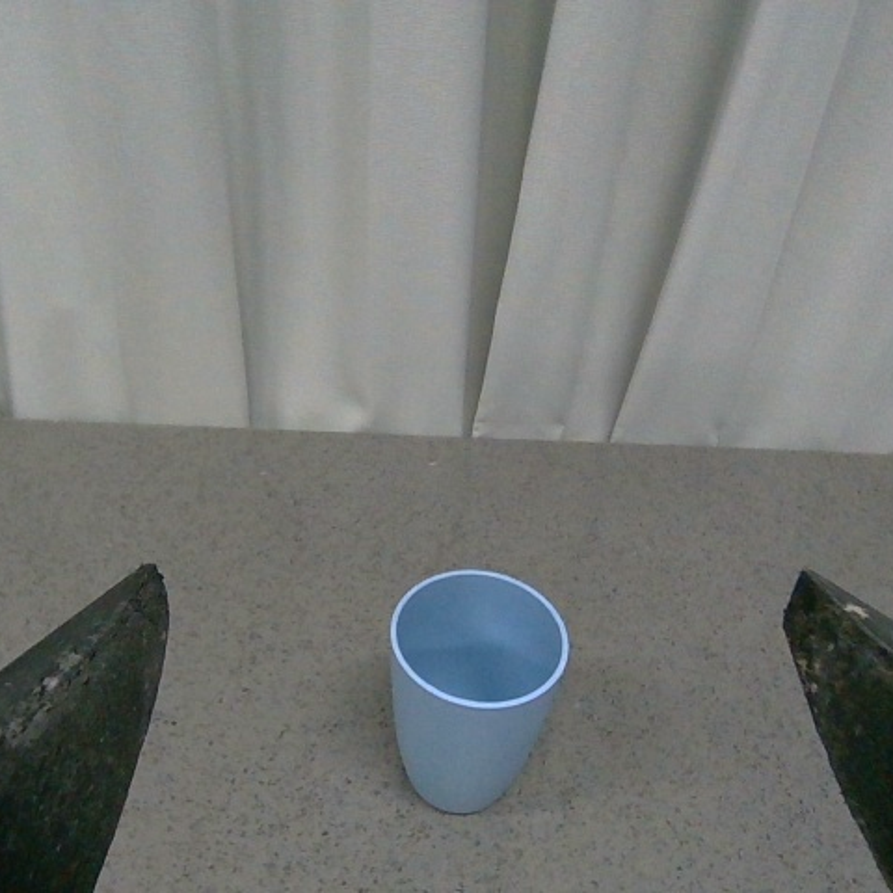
**Are my fingertips within 20cm of the blue cup near (480, 642)? True or false?**
False

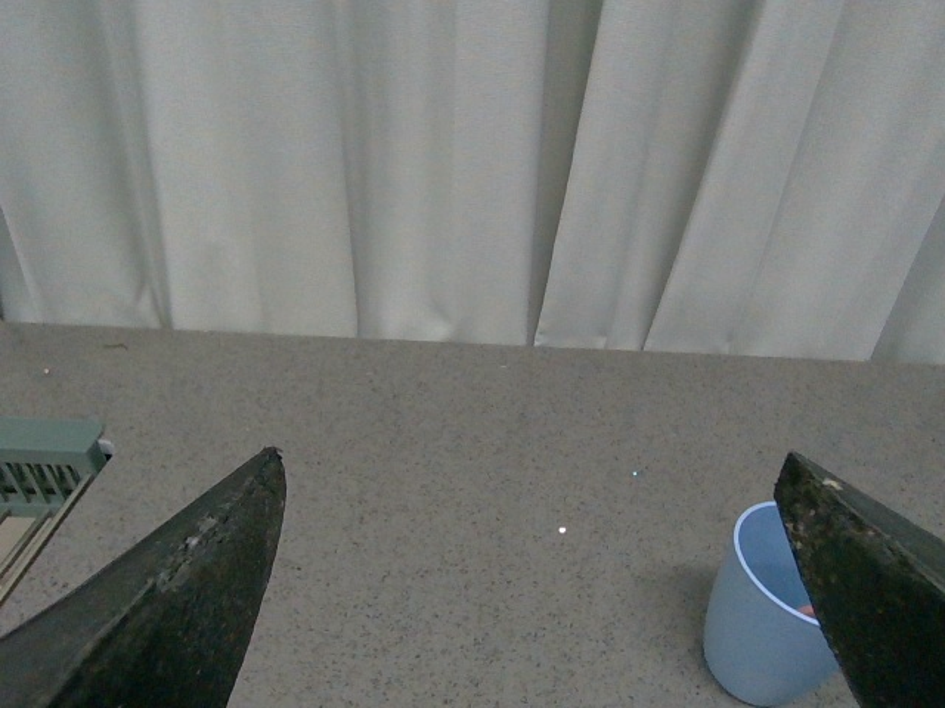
**Are my fingertips within 10cm of the blue cup near (753, 626)? True or false?**
False

